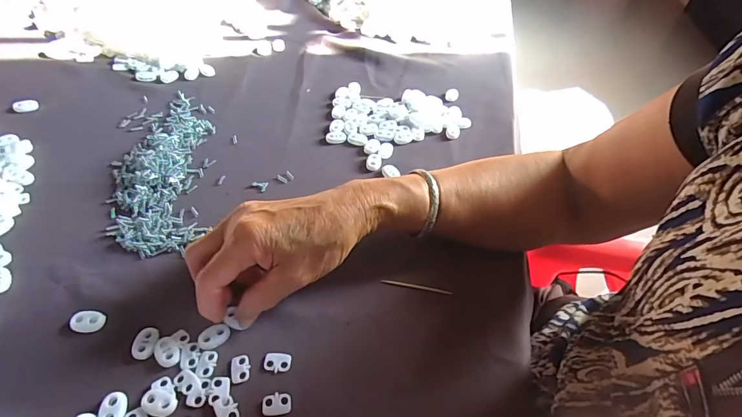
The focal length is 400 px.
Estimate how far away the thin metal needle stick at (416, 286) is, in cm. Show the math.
Endpoints: (380, 280), (452, 293)
True size ~ 6.1 cm
Size in the image = sqrt((452 - 380)**2 + (293 - 280)**2) = 73 px
Depth = focal length * true size / size in the image = 400 * 6.1 / 73 = 33.4 cm
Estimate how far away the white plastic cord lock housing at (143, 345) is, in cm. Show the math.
Endpoints: (151, 327), (137, 360)
True size ~ 2.6 cm
Size in the image = sqrt((151 - 137)**2 + (360 - 327)**2) = 36 px
Depth = focal length * true size / size in the image = 400 * 2.6 / 36 = 28.9 cm
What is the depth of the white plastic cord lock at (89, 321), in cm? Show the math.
Endpoints: (68, 323), (106, 321)
True size ~ 2.8 cm
Size in the image = sqrt((106 - 68)**2 + (323 - 321)**2) = 38 px
Depth = focal length * true size / size in the image = 400 * 2.8 / 38 = 29.5 cm
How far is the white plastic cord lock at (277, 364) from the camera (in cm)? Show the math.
Endpoints: (262, 363), (291, 363)
True size ~ 2.1 cm
Size in the image = 291 - 262 = 29 px
Depth = focal length * true size / size in the image = 400 * 2.1 / 29 = 29.0 cm
